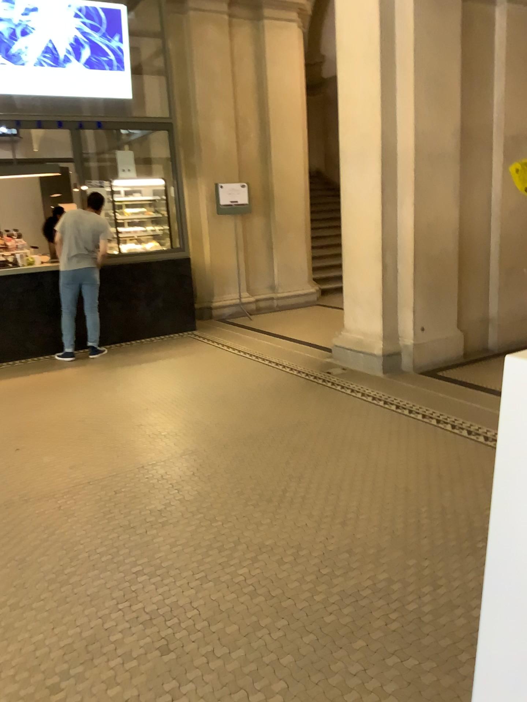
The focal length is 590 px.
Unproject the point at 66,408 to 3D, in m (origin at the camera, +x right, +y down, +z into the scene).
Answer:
(-1.55, 0.47, 4.59)

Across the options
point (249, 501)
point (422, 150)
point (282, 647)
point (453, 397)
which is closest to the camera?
point (282, 647)

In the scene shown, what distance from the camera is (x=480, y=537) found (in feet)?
8.27

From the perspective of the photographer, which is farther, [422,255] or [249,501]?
[422,255]

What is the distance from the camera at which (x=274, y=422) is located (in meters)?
4.02

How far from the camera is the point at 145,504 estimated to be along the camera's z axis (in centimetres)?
297

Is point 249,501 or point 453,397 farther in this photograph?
point 453,397

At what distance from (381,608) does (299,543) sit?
527 millimetres

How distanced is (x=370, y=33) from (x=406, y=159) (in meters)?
1.00

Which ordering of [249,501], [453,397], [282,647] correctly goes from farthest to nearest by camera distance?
[453,397], [249,501], [282,647]

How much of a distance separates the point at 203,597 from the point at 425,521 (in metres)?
1.06

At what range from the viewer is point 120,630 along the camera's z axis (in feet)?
6.85

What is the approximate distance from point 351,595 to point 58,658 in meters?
1.05

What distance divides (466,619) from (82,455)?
2462 millimetres

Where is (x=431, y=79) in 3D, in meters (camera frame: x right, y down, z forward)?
(1.28, -2.08, 4.53)

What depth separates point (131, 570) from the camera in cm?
243

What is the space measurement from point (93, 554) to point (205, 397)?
7.06 ft

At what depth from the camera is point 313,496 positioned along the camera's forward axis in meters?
2.96

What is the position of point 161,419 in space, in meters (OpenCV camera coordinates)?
(-0.73, 0.51, 4.21)

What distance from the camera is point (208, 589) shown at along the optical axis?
7.48 ft

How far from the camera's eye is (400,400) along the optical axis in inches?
168

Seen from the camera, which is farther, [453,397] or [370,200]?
[370,200]

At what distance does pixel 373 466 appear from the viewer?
128 inches
